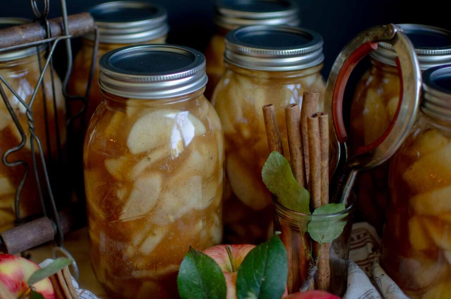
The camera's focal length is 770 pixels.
Prompt: Before I pick it up, is the small glass cup near (x=308, y=246) wider than 3 centimetres?
Response: yes

Prompt: How far off is the small glass cup near (x=308, y=246) from whoever took this picture?
Response: 52.0 centimetres

Prompt: teleop here, will the glass mason jar near (x=246, y=114) fit between the pads at 4 centimetres open?
Response: no

Prompt: What's the physical length of the cinnamon stick near (x=302, y=181)?
Response: 12.5 centimetres

Prompt: Taking depth into account, what's the distance between the glass mason jar near (x=246, y=114) and the cinnamon stick near (x=302, y=181)?
Response: 7.8 centimetres

Prompt: How long is it, the glass mason jar near (x=246, y=114)?
Response: 16.4 centimetres

